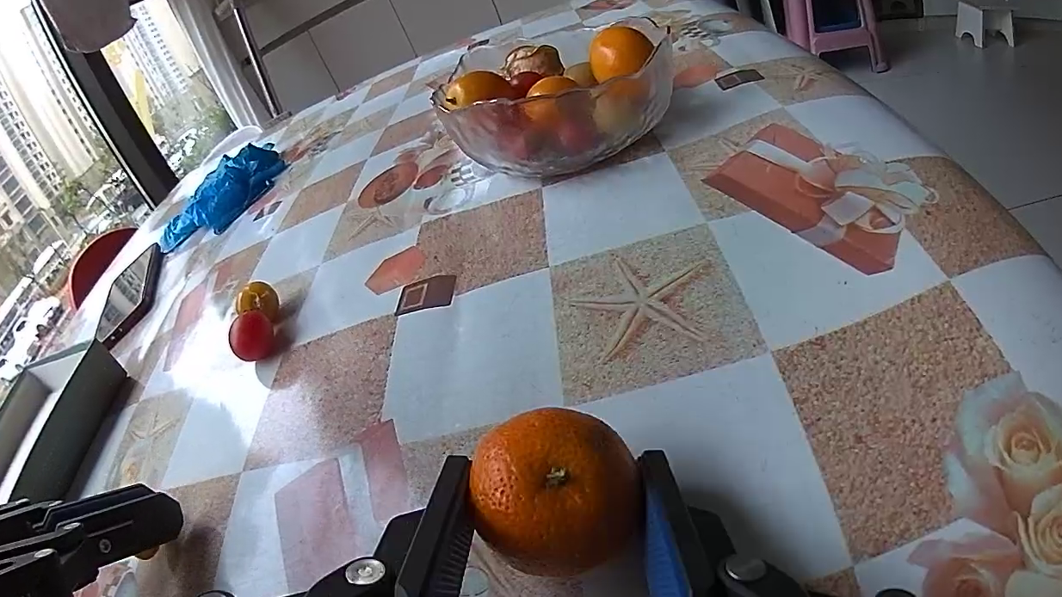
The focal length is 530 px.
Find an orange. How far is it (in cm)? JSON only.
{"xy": [553, 478], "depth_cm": 10.0}
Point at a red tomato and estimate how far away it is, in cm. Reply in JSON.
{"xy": [252, 330], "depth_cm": 21.5}
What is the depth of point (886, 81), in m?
1.291
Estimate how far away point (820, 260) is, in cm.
15.7
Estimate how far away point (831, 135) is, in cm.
19.6
